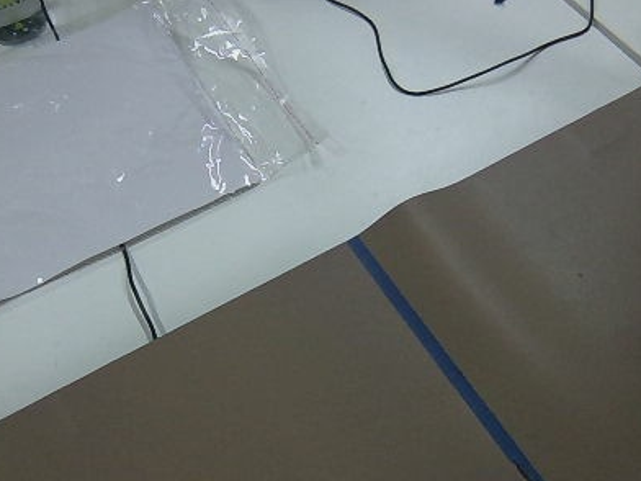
how far away is pixel (334, 256) from the camera in this shot
Report lengths in centimetres. No need to be exact.
56 centimeters
How far back from the lens is pixel (532, 275)? Report lengths in centimetres. No need to be exact.
54 centimeters
Let me know the depth of pixel (496, 308). Report lengths in centimetres. No need to be exact.
52 centimeters
Please tell me the depth of pixel (107, 116) as seen from the camera. Report lengths in centimetres. No need to be exact.
79 centimeters
Camera distance of pixel (404, 90)? Report lengths in centimetres. No need to be exact.
80 centimeters
Camera-to-pixel (381, 305) range? Report lengths in centimetres. No need to be exact.
53 centimeters
How far away from the viewer does pixel (306, 5) sit? Report lengths in centimetres. No need to be exact.
89 centimeters
